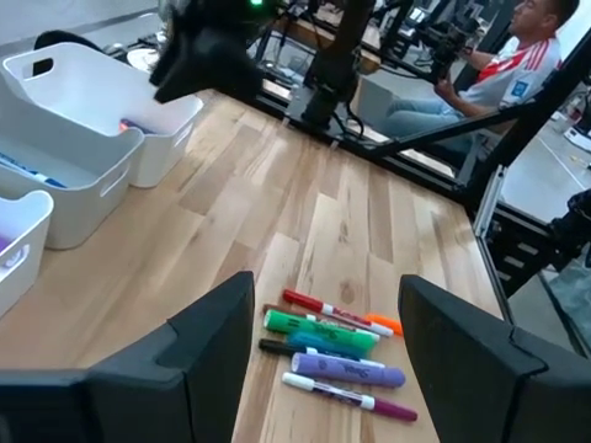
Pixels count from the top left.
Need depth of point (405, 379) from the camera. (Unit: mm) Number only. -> 421
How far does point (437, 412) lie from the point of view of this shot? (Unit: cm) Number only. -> 8.4
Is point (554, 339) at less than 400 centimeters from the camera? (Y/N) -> Y
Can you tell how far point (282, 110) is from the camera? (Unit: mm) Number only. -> 809
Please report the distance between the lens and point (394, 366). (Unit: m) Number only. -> 0.429
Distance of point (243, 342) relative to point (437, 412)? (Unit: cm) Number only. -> 4.5
